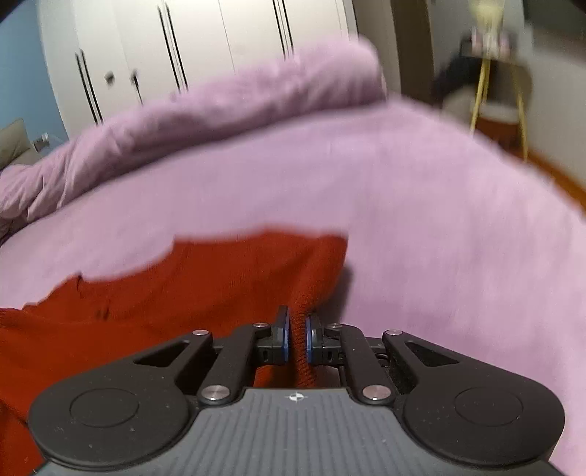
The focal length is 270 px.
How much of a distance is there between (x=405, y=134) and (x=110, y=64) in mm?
2209

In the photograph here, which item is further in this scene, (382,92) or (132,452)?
(382,92)

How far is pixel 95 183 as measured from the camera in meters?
0.649

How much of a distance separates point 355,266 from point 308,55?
685 mm

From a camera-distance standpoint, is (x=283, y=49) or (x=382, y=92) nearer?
(x=382, y=92)

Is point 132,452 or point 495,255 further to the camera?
point 495,255

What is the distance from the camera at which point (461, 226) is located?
22.2 centimetres

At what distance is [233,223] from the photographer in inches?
12.06

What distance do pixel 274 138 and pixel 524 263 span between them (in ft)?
1.642

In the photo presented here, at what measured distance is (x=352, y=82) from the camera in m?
0.573

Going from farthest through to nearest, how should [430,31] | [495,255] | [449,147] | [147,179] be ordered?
[430,31] → [147,179] → [449,147] → [495,255]

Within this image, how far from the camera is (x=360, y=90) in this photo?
1.942ft

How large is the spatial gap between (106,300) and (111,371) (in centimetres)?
23.5

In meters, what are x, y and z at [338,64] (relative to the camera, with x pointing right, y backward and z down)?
(0.107, -0.563, -0.459)

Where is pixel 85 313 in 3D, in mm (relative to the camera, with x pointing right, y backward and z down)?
(-225, -222, 69)

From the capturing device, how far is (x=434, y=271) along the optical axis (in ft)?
0.632

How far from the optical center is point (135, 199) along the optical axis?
461mm

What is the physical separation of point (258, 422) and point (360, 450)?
0.071 feet

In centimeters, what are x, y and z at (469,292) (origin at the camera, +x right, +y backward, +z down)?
(12.7, -16.9, 3.2)

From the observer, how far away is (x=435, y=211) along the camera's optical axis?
246mm

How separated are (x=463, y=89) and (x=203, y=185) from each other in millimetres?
2047

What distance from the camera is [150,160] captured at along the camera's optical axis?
0.653 m

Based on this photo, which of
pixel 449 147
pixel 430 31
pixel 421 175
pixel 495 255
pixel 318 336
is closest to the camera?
pixel 318 336
